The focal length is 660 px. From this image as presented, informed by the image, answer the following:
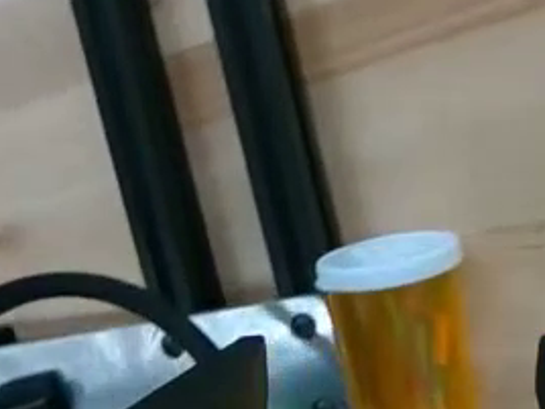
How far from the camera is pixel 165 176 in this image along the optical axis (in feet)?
0.822

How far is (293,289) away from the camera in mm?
225

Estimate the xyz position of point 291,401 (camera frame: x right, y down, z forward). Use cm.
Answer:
(0.7, 6.8, 22.5)

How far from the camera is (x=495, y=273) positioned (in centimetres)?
21.3

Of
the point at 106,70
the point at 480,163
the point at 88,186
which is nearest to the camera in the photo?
the point at 480,163

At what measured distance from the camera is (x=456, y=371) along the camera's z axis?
0.650 ft

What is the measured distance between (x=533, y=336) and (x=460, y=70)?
9.1 cm

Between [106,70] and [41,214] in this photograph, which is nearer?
[106,70]

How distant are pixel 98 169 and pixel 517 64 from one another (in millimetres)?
172

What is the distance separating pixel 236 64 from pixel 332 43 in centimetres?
3.4

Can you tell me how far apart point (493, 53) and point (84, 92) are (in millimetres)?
165

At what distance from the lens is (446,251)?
19.0 cm

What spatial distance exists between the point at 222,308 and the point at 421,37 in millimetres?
126

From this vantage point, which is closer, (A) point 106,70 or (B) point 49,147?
(A) point 106,70

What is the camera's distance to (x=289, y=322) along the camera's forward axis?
0.222 meters

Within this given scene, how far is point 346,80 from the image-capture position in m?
0.230

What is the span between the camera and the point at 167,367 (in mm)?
249

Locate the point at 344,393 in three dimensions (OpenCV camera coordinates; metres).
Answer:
(0.024, 0.063, 0.215)

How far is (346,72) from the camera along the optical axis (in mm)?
230

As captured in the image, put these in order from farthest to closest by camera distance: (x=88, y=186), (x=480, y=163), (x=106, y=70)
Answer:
(x=88, y=186), (x=106, y=70), (x=480, y=163)

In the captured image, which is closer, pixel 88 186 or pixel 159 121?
pixel 159 121

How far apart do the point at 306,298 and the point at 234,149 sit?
0.220ft

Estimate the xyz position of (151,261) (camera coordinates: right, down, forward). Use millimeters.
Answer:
(-44, 22, 252)
